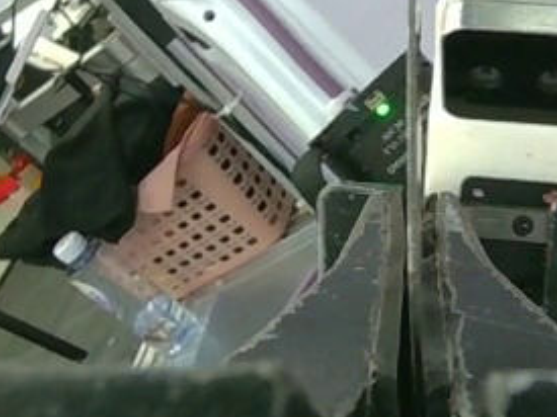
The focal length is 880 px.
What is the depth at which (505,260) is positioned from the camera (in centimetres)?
23.3

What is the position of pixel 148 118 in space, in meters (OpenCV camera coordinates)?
(-0.137, -0.101, 0.993)

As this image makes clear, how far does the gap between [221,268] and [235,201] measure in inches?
3.92

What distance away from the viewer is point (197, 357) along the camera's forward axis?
1.01 meters

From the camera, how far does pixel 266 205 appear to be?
103.5 cm

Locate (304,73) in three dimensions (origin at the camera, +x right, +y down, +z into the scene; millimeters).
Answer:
(13, -63, 407)

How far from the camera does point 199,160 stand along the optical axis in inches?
38.82

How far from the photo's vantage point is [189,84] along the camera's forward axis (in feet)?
3.14

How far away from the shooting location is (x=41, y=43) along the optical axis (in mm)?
951

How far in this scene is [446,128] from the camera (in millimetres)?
248

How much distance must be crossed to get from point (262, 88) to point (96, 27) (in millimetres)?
568

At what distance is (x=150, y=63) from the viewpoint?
3.122 feet

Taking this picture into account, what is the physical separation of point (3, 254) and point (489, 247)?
35.90 inches

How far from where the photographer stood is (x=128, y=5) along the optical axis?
46.0 centimetres

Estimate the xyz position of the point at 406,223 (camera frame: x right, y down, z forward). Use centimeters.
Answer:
(1.8, 0.2, 12.4)
